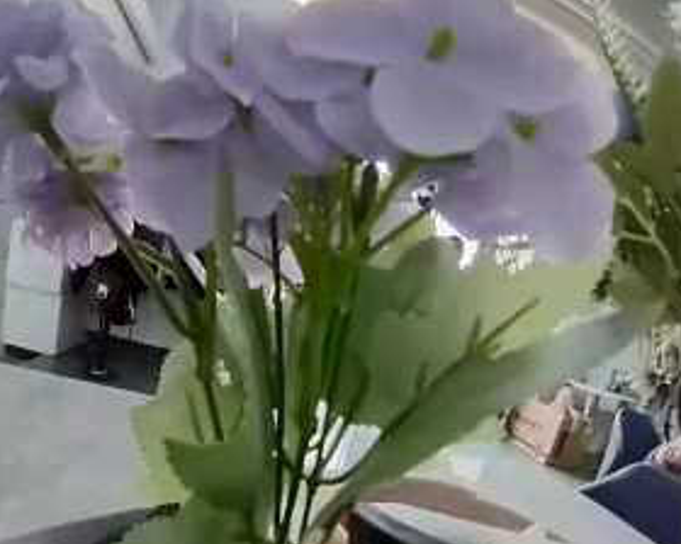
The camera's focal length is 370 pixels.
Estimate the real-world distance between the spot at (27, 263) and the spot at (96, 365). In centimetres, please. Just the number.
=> 96.3
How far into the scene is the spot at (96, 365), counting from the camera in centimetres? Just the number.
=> 218.8
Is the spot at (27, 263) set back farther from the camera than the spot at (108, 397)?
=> Yes.
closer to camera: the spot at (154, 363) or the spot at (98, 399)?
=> spot at (98, 399)
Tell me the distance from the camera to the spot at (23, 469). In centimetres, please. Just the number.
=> 23.5
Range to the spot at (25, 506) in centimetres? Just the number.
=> 19.4
